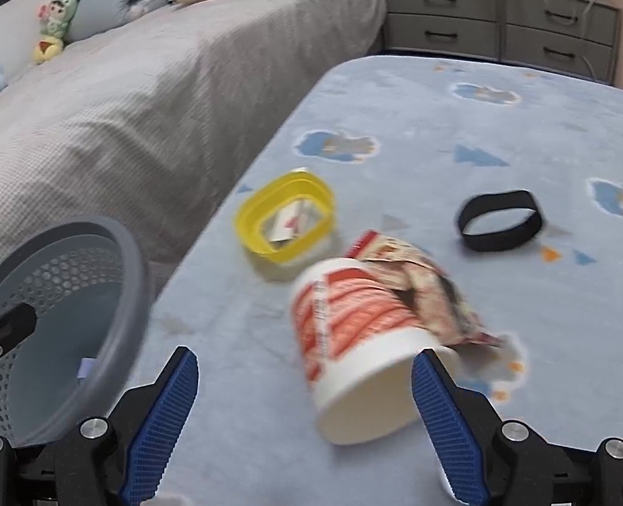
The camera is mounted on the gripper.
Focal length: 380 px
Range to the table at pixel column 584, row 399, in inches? 6.7in.
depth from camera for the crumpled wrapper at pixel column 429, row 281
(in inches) 8.0in.
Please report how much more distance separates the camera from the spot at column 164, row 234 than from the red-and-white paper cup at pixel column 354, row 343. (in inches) 17.9in.
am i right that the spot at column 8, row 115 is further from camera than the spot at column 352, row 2 No.
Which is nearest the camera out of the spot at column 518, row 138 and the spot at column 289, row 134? The spot at column 518, row 138.
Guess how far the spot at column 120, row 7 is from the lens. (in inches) 44.4in.
